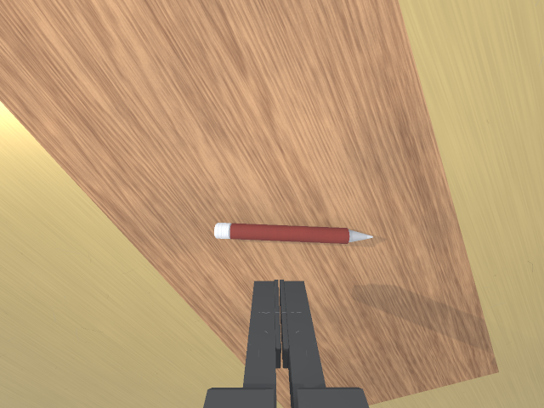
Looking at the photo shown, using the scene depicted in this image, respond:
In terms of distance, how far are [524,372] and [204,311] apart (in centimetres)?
30.6

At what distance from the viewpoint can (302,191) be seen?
0.133 m

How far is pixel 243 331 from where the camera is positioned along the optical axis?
182mm

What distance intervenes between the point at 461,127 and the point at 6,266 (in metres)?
0.342

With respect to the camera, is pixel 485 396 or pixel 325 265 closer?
pixel 325 265

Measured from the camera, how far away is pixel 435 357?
0.187 metres

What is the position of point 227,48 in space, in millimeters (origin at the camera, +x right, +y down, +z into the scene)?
(-23, -82, 106)

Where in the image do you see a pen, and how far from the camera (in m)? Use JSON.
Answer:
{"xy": [287, 233], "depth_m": 0.133}

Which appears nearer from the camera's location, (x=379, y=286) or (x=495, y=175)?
(x=495, y=175)

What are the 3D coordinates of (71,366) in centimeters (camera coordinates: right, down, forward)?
(-20.8, 16.9, 20.9)

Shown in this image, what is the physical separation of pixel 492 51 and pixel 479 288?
16.2cm

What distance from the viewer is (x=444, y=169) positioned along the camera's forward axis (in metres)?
0.125

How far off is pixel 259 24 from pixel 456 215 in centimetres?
16.7

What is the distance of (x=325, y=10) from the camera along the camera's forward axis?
0.099 m

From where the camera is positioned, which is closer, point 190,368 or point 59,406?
point 190,368

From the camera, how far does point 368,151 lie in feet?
0.402

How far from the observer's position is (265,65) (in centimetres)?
10.8

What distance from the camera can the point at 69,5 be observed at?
10.1cm
